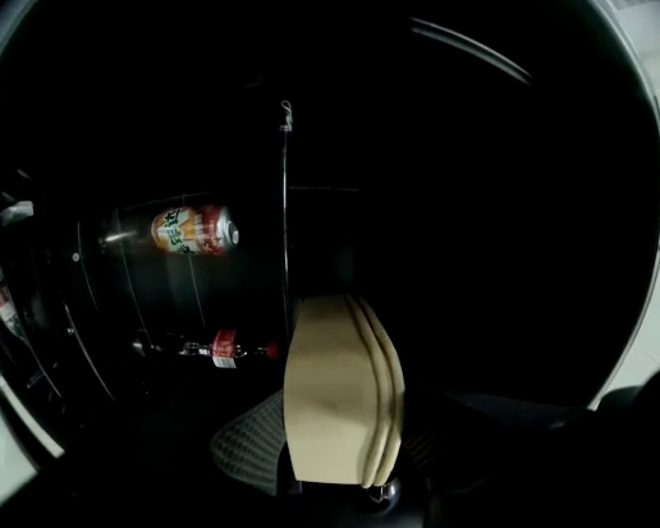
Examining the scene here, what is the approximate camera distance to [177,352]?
0.811 ft

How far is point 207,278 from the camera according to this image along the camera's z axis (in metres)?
0.304

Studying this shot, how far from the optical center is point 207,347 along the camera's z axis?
0.253 meters

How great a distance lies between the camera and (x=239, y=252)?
29.0cm

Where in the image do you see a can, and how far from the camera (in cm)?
[195,229], 20.7 cm

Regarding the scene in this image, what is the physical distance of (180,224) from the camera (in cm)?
20.7

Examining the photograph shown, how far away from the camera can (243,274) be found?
0.977ft

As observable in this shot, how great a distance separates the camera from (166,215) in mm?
212

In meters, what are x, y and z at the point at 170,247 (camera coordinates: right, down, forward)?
(-0.206, -0.026, 0.214)

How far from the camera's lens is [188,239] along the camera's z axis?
20.9 cm

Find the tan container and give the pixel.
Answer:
[344,389]

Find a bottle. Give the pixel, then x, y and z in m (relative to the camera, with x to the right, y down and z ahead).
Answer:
[216,345], at (-0.169, 0.117, 0.248)
